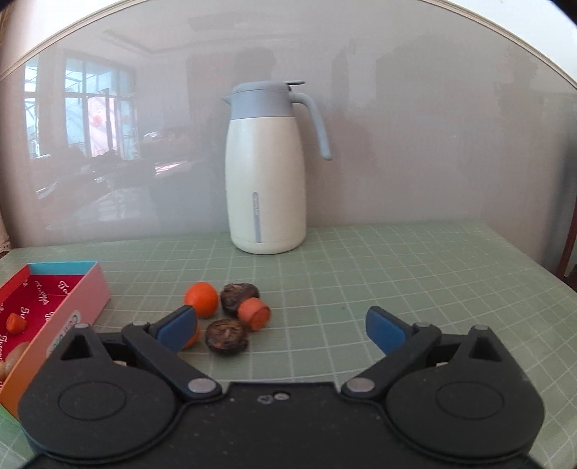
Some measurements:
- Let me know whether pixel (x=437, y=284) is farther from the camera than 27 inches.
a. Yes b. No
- b
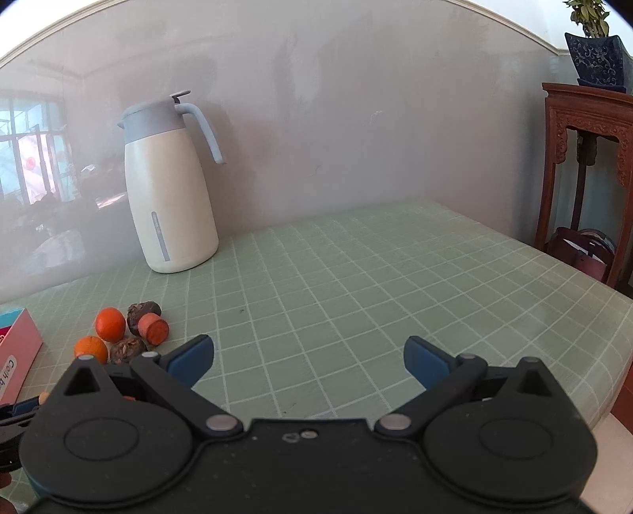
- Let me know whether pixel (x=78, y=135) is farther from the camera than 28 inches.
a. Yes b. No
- b
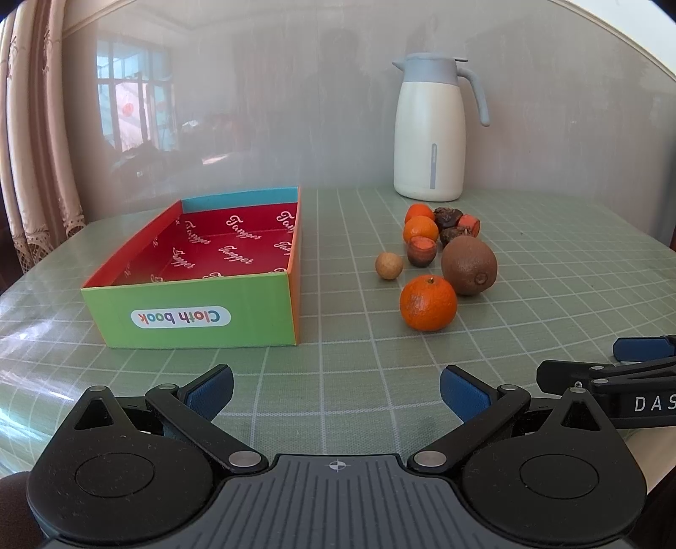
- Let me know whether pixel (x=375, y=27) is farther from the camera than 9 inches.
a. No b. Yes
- b
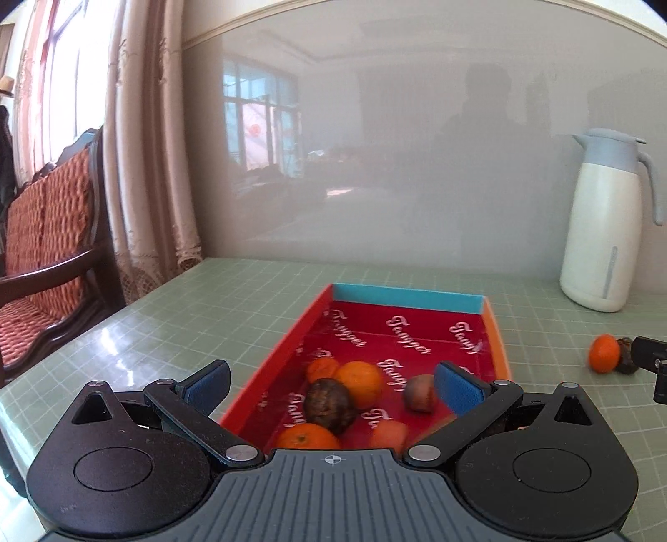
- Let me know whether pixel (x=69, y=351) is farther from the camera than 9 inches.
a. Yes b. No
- a
